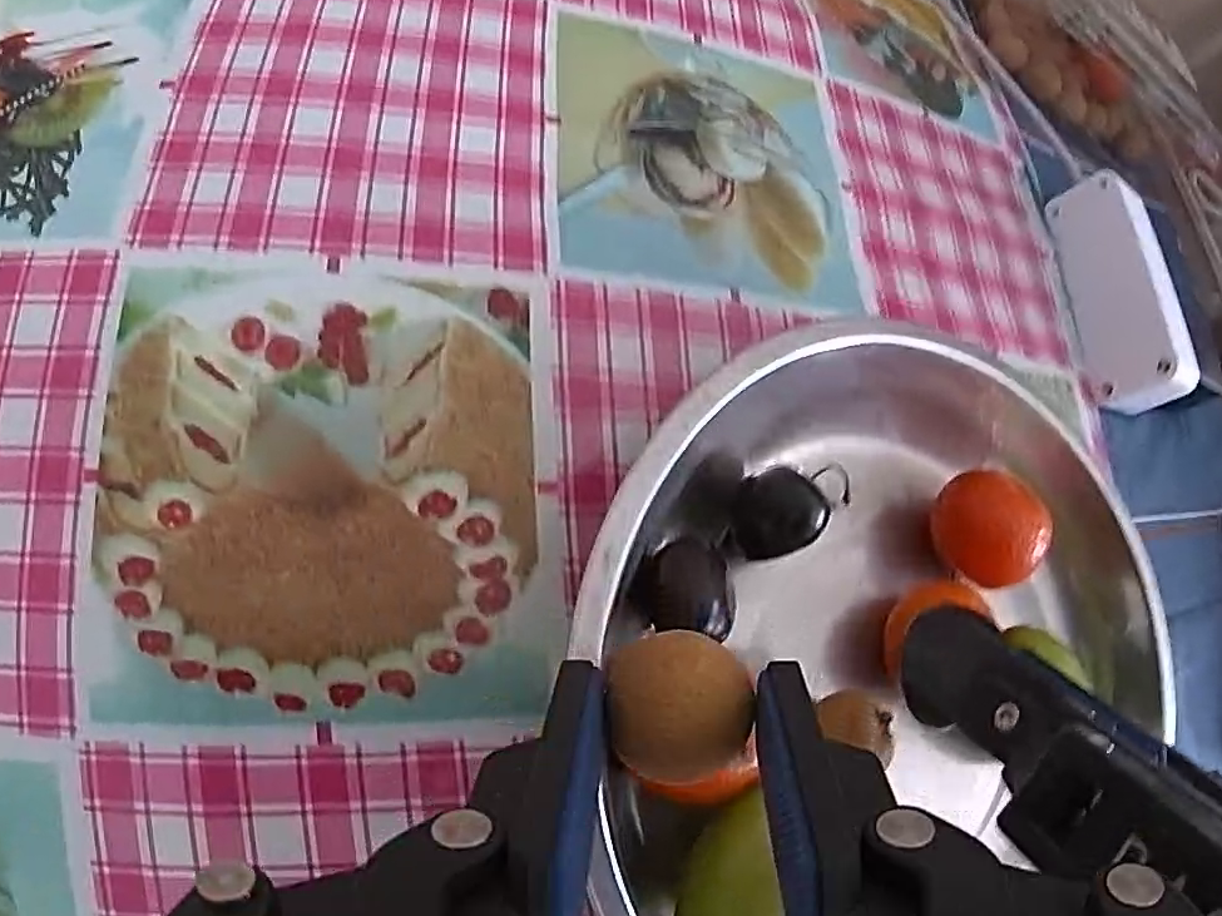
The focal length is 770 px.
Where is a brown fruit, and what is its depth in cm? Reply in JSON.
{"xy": [678, 693], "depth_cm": 11.7}
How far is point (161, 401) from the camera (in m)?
0.16
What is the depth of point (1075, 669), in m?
0.22
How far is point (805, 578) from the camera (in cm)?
22.6
